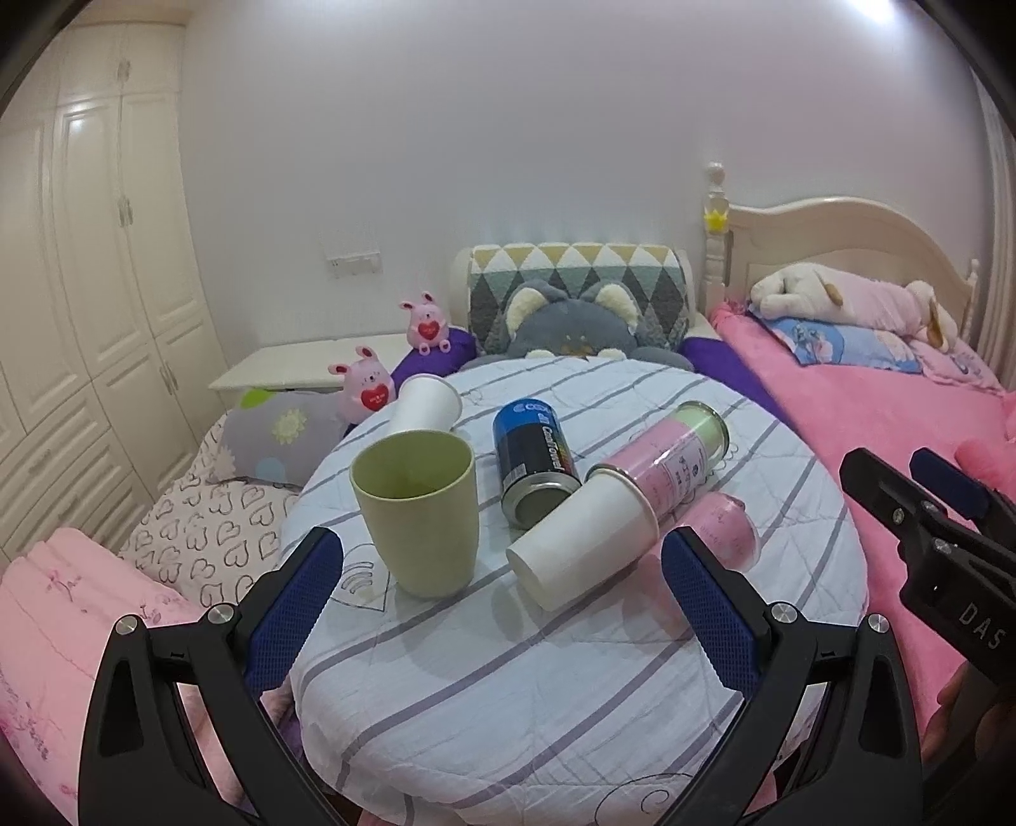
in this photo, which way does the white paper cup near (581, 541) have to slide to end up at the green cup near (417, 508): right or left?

Left

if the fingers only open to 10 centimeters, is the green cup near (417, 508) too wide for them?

No

